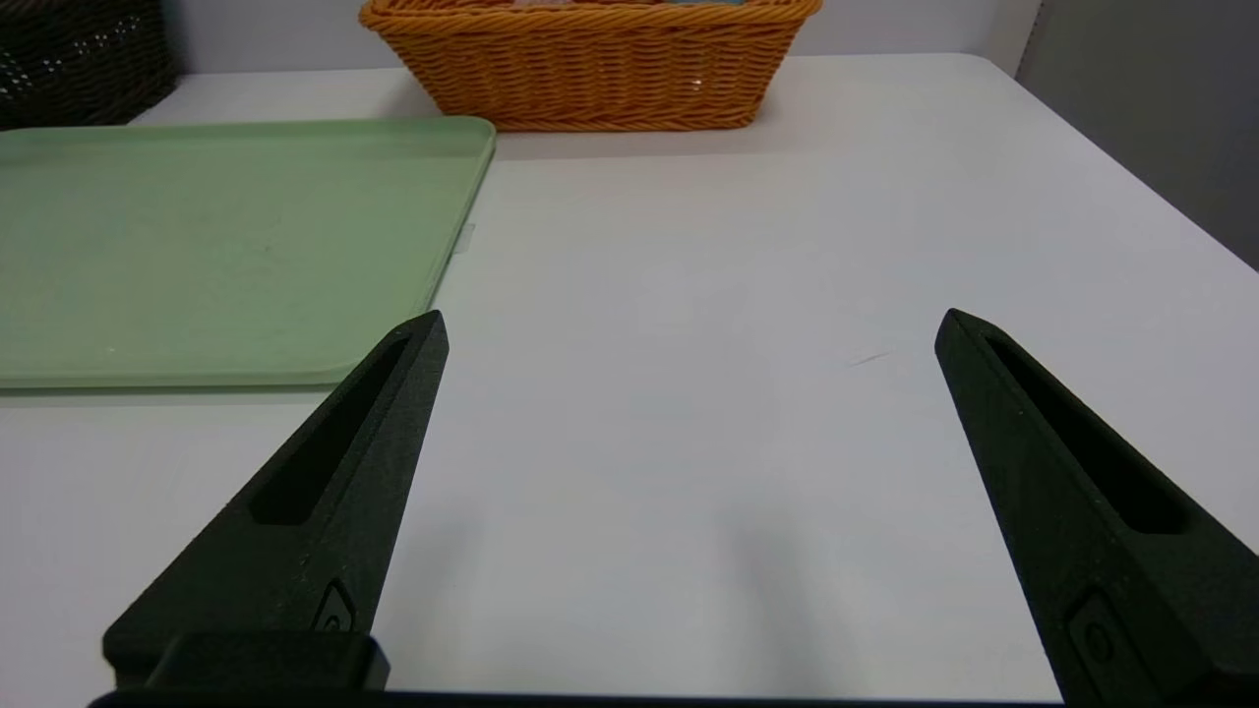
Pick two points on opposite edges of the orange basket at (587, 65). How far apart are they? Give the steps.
Physical span ≈ 24.2 cm
Edge pixels: (406, 65), (778, 65)
Apparent span = 778 - 406 = 372 px
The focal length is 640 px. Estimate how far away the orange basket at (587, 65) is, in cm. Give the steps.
Depth = focal length * physical span / apparent span = 640 * 24.2 / 372 = 41.6 cm
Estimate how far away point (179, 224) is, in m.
0.373
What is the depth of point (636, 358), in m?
0.276
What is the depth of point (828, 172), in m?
0.400
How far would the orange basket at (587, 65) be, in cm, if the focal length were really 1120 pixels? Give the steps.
Depth = focal length * physical span / apparent span = 1120 * 24.2 / 372 = 72.9 cm
